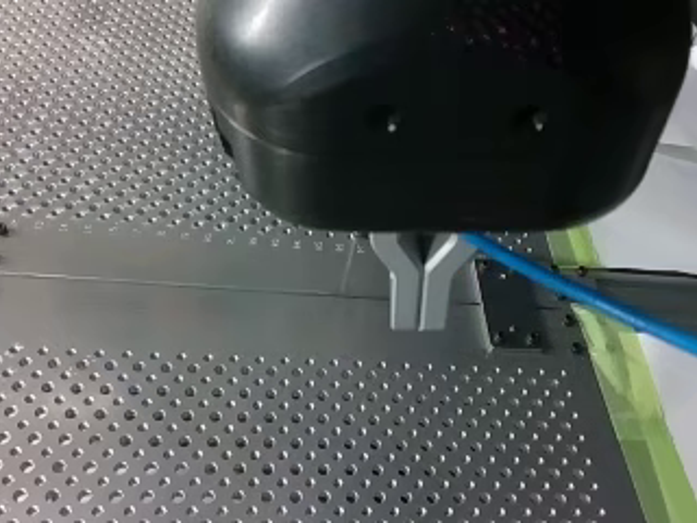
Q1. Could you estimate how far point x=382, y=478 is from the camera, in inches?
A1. around 18.9 in

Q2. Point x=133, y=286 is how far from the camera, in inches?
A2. around 21.8 in

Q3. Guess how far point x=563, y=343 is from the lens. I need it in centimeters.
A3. around 58.5 cm

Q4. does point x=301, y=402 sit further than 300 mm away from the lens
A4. yes

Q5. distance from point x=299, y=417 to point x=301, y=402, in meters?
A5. around 0.012 m

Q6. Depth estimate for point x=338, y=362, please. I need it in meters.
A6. around 0.537 m

